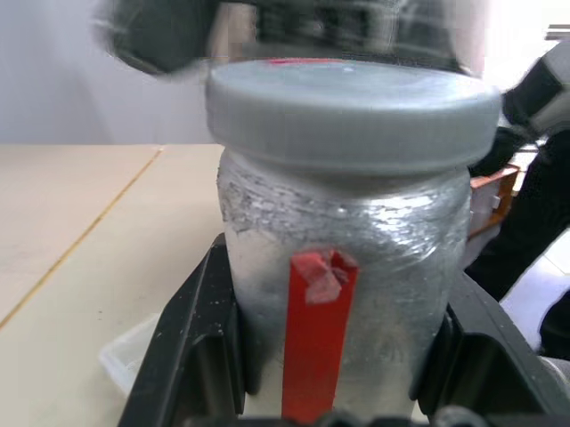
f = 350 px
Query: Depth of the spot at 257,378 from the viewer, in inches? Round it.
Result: around 3in
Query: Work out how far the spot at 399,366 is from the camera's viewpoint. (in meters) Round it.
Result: around 0.06m
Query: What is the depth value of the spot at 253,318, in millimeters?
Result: around 62mm
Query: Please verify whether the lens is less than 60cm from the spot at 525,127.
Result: yes
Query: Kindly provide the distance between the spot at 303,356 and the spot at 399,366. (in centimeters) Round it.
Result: around 2cm
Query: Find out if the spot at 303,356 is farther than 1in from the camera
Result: yes
